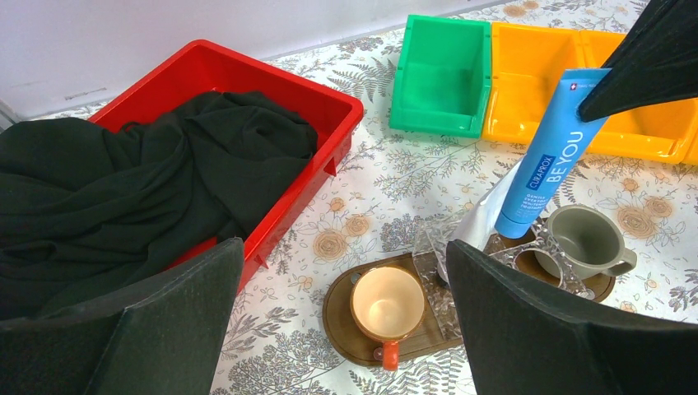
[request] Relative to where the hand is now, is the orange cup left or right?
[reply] right
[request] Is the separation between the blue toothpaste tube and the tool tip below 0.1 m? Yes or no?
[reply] no
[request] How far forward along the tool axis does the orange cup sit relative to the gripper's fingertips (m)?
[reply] 0.051 m
